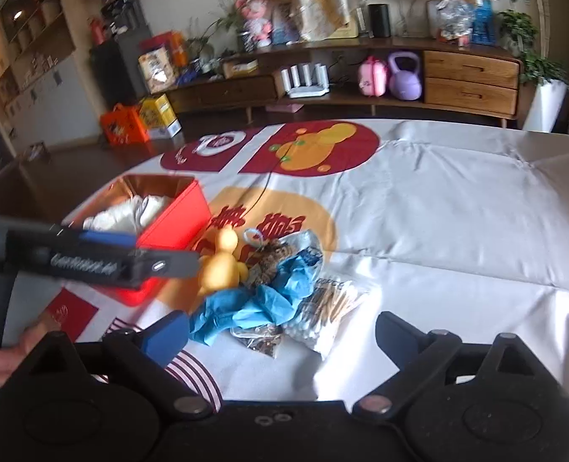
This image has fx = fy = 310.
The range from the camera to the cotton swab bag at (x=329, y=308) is 10 in.
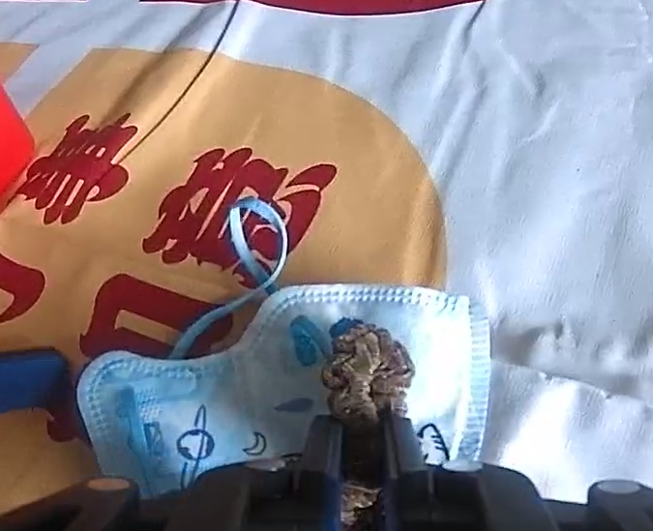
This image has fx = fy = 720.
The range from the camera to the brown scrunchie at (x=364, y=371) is 6 in.
